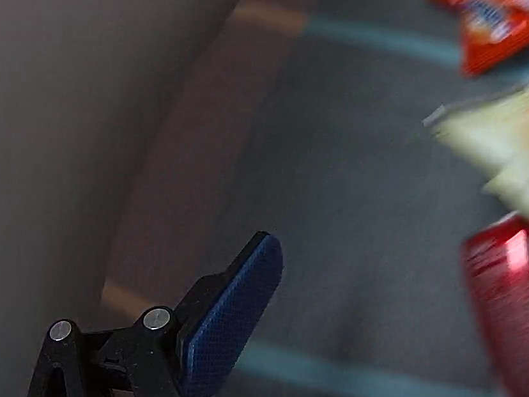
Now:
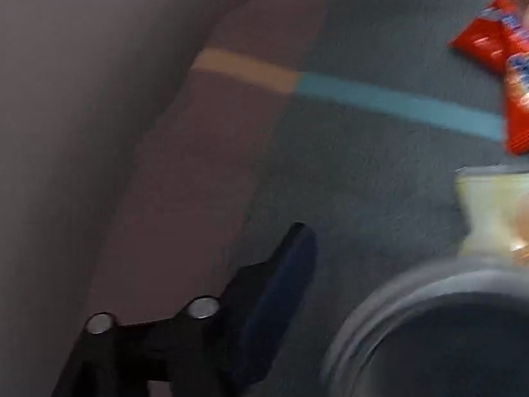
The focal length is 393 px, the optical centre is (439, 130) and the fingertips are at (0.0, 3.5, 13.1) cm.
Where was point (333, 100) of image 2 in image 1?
[328, 38]
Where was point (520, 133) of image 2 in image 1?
[472, 60]
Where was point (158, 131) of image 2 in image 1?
[199, 65]
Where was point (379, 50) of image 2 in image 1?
[370, 0]
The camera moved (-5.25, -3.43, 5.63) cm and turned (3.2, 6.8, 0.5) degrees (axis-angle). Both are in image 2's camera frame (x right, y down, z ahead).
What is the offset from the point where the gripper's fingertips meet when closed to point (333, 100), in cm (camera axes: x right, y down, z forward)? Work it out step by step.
Match in image 1: (328, 38)
Lens distortion: too large to triangulate
Estimated depth: about 19.5 cm
Right of the camera = (x - centre x) * depth / focal length = (333 - 439) * 19.5 / 393 = -5.3 cm
Down from the camera = (y - centre y) * depth / focal length = (100 - 130) * 19.5 / 393 = -1.5 cm
From the fingertips = (right, down, depth) - fingertips = (-5.3, -1.5, 19.5) - (0.0, 3.5, 13.1) = (-5.3, -5.0, 6.4) cm
Between the fingers? no
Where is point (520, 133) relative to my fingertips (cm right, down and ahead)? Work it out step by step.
Match in image 1: (472, 60)
Lens distortion: small
With the camera's turn undone = (472, 60) rotated by (-3.2, -6.8, -0.5) degrees = (425, 83)
Disparity in x = 425 - 520 = -95 px
Pixels from centre = 425 - 439 = -14 px
Depth = (focal length * move right - pixels from centre * move ahead) / disparity = (393 * (-5.25) - (-14) * 5.63) / (-95) = (-2063.25 - (-78.82)) / (-95) = -1984.43 / (-95) = 20.9 cm
Right of the camera = (x - centre x) * depth / focal length = (520 - 439) * 20.9 / 393 = 4.3 cm
Down from the camera = (y - centre y) * depth / focal length = (133 - 130) * 20.9 / 393 = 0.2 cm
From the fingertips = (right, down, depth) - fingertips = (4.3, 0.2, 20.9) - (0.0, 3.5, 13.1) = (4.3, -3.3, 7.8) cm
Between the fingers? no
